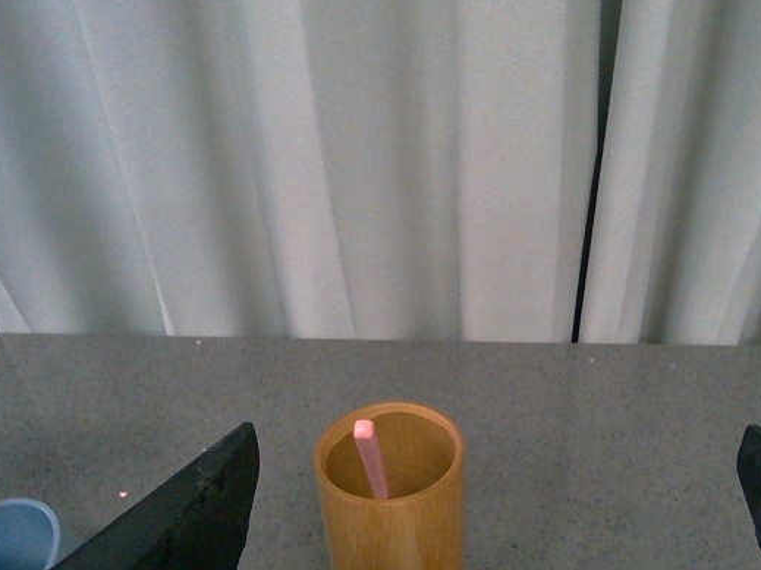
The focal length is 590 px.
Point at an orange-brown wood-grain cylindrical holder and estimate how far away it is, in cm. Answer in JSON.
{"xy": [398, 547], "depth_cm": 29.6}
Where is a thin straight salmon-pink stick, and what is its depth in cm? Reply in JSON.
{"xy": [365, 432], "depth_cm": 21.2}
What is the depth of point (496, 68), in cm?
49.3
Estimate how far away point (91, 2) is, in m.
0.47
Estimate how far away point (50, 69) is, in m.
0.55
